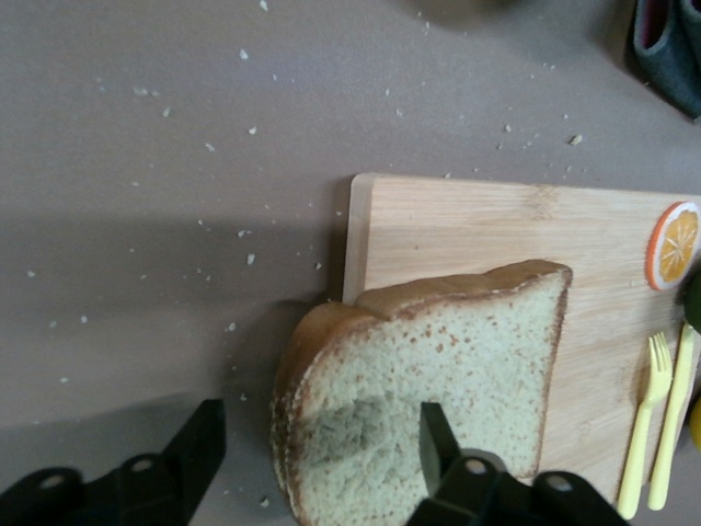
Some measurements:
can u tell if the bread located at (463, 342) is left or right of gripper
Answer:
right
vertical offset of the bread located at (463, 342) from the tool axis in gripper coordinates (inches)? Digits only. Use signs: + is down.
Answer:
-1.0
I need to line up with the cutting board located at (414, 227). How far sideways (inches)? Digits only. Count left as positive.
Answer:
-1.4
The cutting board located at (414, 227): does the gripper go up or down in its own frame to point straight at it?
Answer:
up
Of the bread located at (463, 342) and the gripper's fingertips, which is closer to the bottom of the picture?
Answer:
the gripper's fingertips
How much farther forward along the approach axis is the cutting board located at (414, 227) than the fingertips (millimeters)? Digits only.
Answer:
16
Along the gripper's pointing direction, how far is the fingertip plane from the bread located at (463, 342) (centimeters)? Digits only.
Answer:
1.3
